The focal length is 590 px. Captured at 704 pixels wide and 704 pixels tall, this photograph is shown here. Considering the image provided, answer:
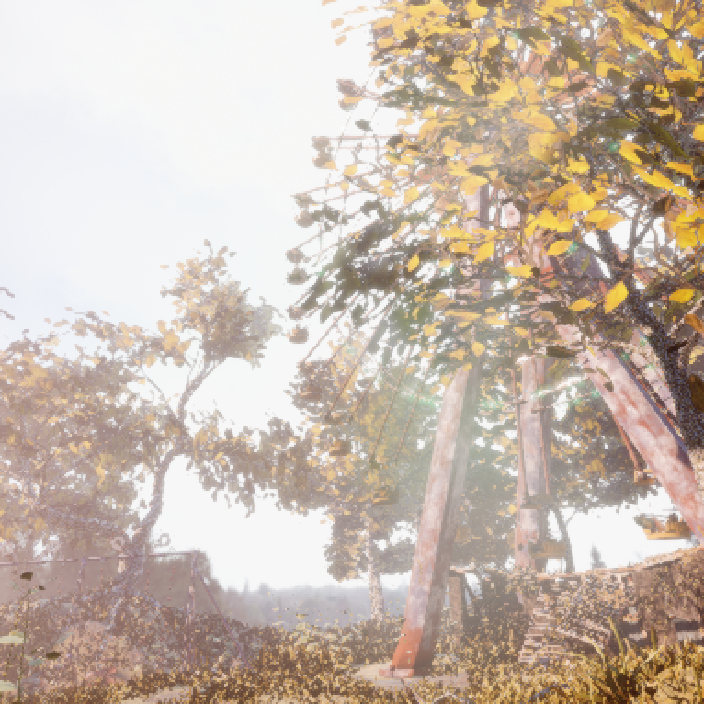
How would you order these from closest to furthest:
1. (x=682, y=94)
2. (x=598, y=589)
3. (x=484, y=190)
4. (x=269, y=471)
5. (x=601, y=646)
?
1. (x=682, y=94)
2. (x=601, y=646)
3. (x=598, y=589)
4. (x=484, y=190)
5. (x=269, y=471)

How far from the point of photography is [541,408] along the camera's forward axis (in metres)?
30.6

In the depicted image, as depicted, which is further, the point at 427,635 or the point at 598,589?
the point at 427,635

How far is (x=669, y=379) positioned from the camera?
12127 mm

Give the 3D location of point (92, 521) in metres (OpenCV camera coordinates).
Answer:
(-19.78, 12.55, 46.45)

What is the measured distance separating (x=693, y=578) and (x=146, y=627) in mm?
34556

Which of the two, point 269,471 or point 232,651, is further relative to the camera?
point 269,471

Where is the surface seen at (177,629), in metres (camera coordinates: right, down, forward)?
(-12.18, 18.98, 43.30)

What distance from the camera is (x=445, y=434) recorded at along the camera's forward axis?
28.5 m

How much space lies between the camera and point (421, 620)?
26738mm

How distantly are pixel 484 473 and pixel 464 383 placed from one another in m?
16.0

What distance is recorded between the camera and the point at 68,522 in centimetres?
4519

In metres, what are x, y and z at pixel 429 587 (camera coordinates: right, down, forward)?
(3.36, 10.05, 26.96)

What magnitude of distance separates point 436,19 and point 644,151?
1060cm

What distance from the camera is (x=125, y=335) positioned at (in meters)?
49.9

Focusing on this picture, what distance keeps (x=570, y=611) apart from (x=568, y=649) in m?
1.55

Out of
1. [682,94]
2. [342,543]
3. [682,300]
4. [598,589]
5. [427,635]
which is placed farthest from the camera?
[342,543]

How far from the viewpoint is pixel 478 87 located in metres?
11.6

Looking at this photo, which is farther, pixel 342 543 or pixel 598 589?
pixel 342 543

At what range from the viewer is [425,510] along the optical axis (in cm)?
2821

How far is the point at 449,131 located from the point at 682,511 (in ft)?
47.7

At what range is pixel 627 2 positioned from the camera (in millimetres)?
7869

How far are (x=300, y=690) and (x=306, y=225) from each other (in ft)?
126
